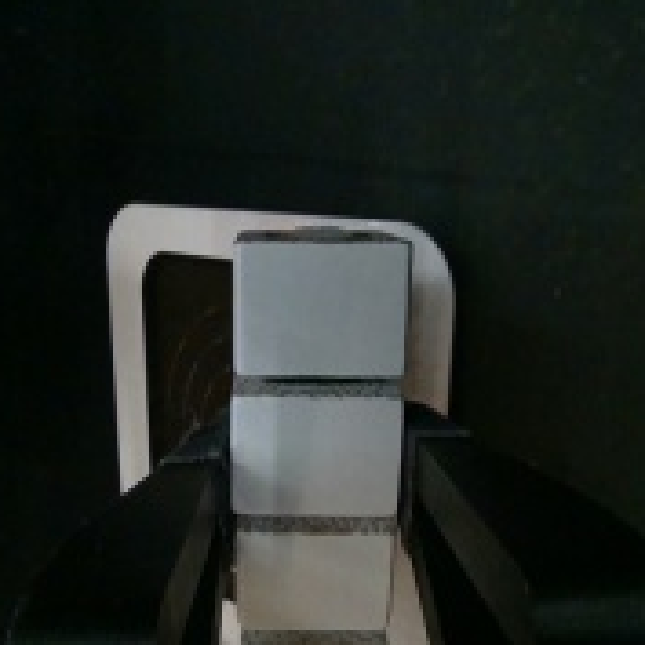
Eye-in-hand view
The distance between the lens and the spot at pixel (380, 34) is 182 mm.
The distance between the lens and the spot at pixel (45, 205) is 270 mm.
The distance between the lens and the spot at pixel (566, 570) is 78 mm.
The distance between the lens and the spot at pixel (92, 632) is 71 mm.
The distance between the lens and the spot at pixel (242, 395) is 121 mm.
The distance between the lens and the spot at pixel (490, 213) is 173 mm.
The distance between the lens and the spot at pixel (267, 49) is 202 mm.
